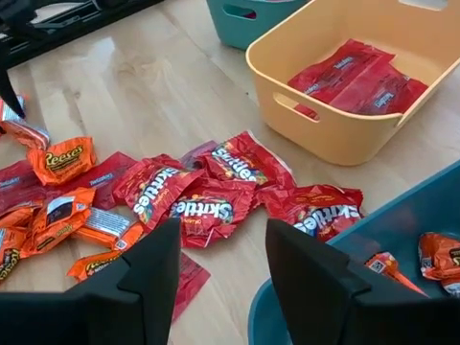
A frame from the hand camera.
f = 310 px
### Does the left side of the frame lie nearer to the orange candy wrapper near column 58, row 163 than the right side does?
yes

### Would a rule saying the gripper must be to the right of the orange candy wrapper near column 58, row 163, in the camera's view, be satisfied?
yes

